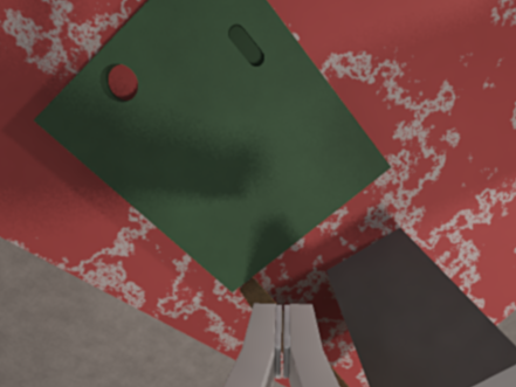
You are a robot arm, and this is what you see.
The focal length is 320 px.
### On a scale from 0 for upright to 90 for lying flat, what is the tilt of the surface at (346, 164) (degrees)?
90 degrees

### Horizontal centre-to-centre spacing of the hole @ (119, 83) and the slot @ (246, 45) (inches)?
3 in

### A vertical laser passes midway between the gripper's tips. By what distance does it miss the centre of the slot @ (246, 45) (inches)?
4 in

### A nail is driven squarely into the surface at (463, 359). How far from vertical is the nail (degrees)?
90 degrees

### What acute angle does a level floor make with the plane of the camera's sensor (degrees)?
20 degrees

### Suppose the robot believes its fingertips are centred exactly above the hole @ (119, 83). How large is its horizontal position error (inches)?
5 in

